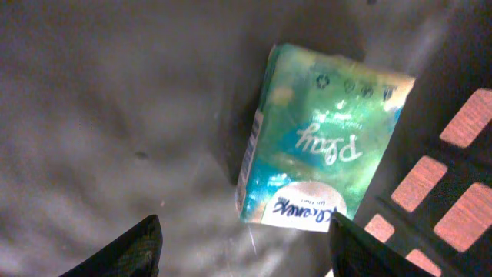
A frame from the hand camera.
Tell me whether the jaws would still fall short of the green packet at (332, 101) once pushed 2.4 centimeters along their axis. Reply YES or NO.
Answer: NO
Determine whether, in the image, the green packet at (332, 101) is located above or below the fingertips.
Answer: above
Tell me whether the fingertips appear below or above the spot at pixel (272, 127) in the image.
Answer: below
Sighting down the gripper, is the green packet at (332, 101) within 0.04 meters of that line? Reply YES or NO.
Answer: NO
